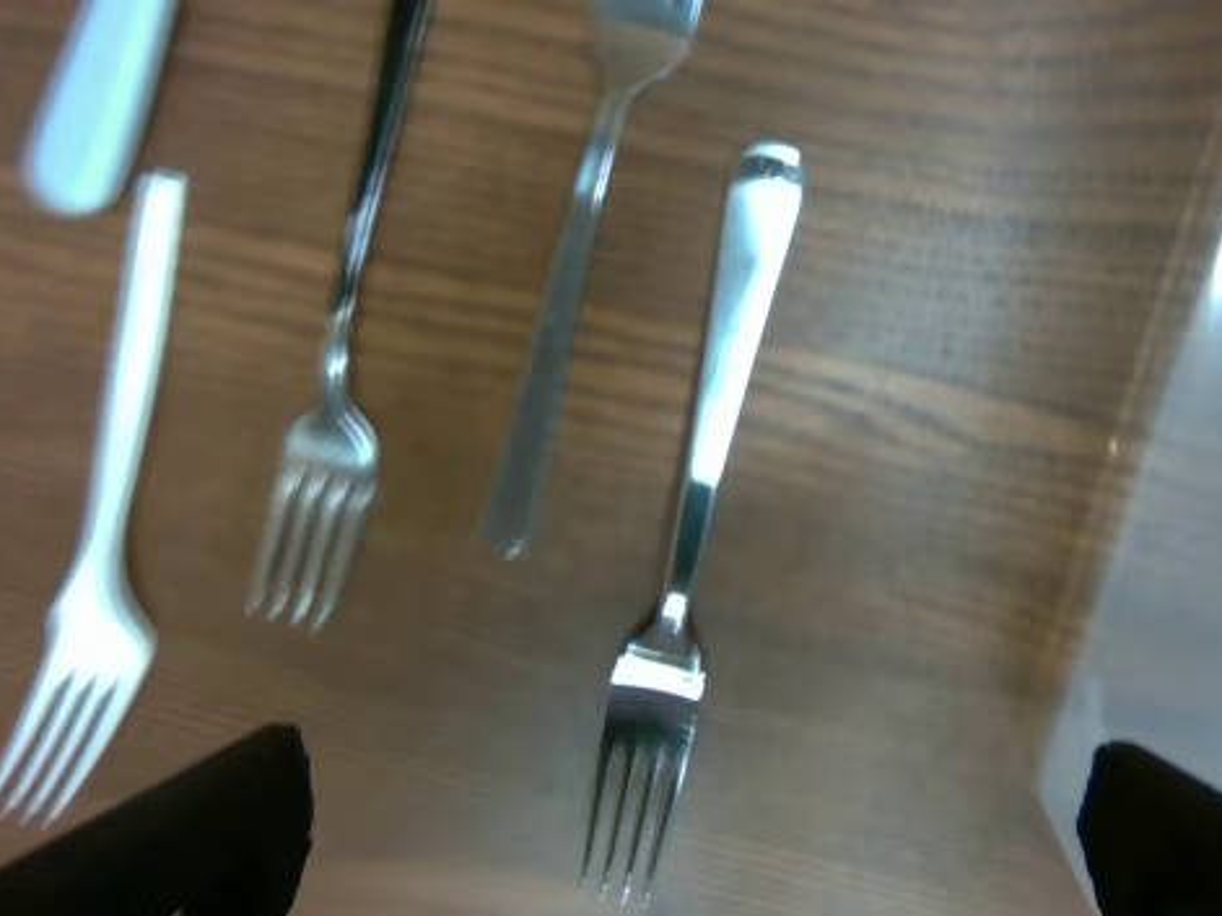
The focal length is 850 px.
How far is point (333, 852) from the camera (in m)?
0.239
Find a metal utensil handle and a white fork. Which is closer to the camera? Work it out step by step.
Metal utensil handle: pixel (764, 198), depth ≈ 20.6 cm
White fork: pixel (102, 639), depth ≈ 23.1 cm
Comparison: 20.6 < 23.1
Answer: metal utensil handle
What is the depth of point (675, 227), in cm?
20.8
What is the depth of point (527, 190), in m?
0.208
